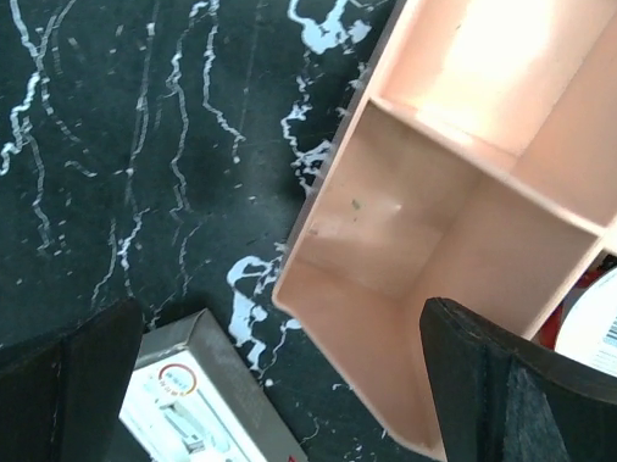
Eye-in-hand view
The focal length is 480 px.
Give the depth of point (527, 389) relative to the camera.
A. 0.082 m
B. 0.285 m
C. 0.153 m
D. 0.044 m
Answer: A
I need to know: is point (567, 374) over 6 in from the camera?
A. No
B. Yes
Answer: A
